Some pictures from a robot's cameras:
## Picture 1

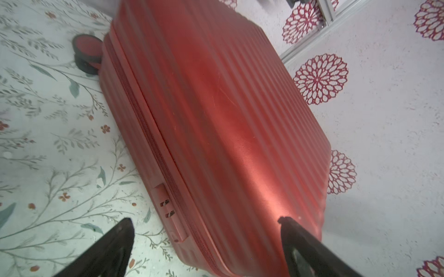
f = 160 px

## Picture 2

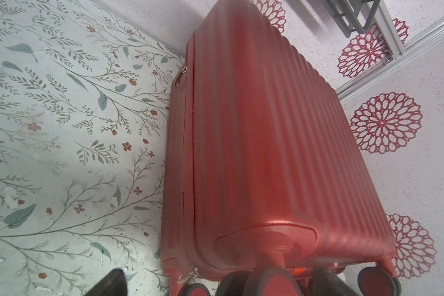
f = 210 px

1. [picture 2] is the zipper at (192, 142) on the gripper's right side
no
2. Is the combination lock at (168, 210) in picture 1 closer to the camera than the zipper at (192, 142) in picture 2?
yes
